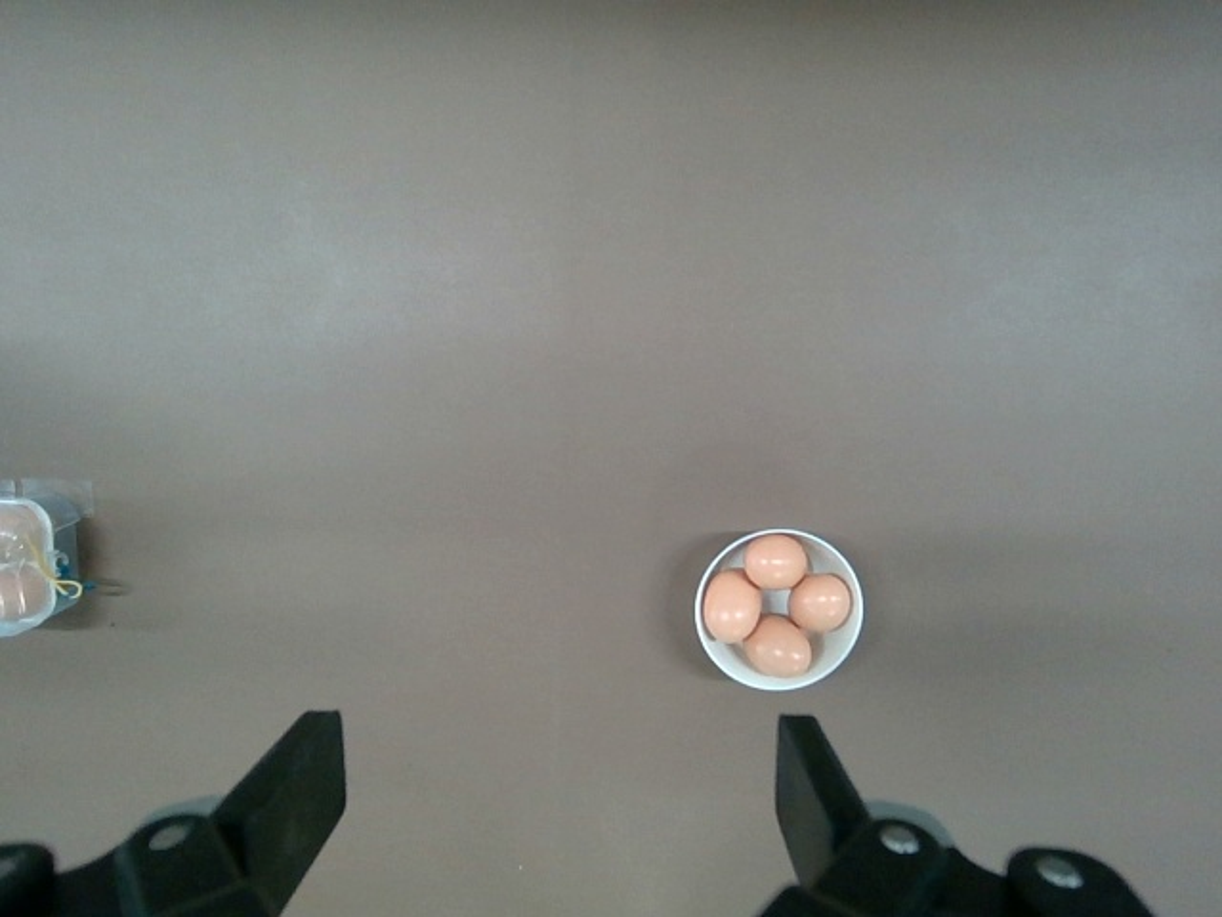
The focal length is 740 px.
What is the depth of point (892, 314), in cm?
54.2
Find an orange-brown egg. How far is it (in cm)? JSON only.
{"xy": [821, 602], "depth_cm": 51.8}
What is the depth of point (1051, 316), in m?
0.54
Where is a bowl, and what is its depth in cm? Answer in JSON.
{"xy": [829, 650], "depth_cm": 53.3}
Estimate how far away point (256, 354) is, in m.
0.56
